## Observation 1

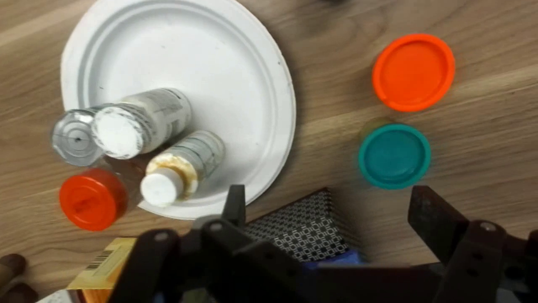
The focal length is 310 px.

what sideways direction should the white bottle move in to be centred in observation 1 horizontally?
Right.

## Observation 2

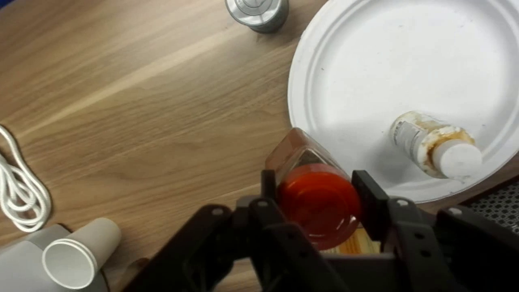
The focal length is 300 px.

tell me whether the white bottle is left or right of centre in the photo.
Right.

